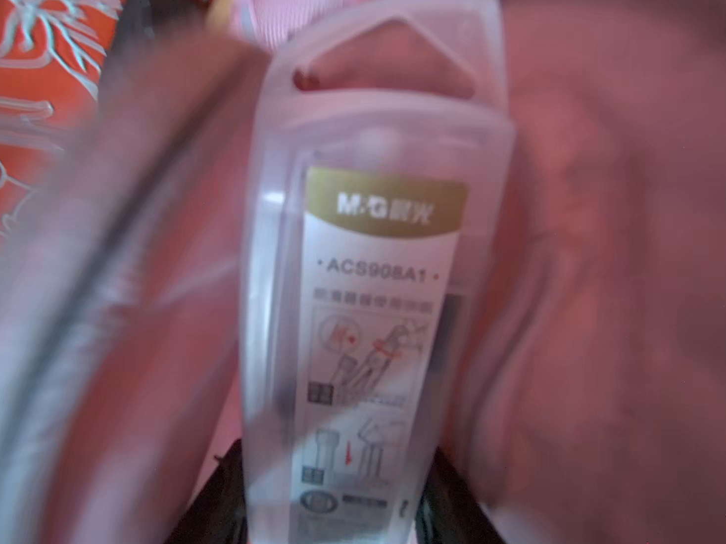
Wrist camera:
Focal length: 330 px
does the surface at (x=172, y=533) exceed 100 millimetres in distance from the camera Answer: nope
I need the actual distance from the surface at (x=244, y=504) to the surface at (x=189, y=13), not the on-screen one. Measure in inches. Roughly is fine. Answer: 18 inches
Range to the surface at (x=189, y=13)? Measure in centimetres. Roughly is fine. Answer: 35 centimetres
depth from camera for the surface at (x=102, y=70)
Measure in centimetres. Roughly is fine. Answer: 44 centimetres
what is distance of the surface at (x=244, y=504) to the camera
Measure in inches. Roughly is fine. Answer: 3 inches
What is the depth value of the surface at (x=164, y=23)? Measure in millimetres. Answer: 324 millimetres
